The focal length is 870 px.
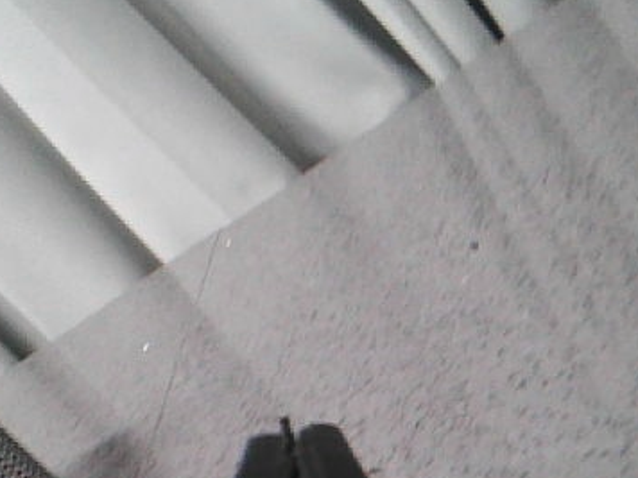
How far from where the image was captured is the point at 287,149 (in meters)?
0.668

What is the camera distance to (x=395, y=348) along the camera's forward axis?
1.108 feet

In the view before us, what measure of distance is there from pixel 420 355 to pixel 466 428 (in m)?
0.054

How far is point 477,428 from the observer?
0.871ft

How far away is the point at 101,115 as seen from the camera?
2.037 ft

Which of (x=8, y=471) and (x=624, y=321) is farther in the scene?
(x=8, y=471)

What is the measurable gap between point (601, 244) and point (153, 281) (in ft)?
1.303

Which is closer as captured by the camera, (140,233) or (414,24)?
(414,24)

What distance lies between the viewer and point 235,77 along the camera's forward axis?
25.76 inches

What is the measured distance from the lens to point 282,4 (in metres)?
0.624

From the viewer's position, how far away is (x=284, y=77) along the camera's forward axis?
2.130 ft

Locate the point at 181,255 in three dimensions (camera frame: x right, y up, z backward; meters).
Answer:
(-0.101, -0.012, -0.645)

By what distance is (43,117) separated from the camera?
63.1 cm

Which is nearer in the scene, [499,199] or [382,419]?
[382,419]

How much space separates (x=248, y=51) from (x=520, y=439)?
452 millimetres

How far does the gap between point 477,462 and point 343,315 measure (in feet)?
0.480

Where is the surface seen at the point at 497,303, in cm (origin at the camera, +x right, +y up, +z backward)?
(6.4, -2.3, -31.7)

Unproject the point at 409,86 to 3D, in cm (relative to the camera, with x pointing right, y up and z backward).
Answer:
(6.6, 11.1, -64.3)

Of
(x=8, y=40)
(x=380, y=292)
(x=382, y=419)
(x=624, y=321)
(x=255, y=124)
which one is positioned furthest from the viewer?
(x=255, y=124)

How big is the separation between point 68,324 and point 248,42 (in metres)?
0.267

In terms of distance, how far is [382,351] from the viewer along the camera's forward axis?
0.341m

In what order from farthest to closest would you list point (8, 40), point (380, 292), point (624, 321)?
point (8, 40) > point (380, 292) > point (624, 321)

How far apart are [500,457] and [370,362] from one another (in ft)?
0.325
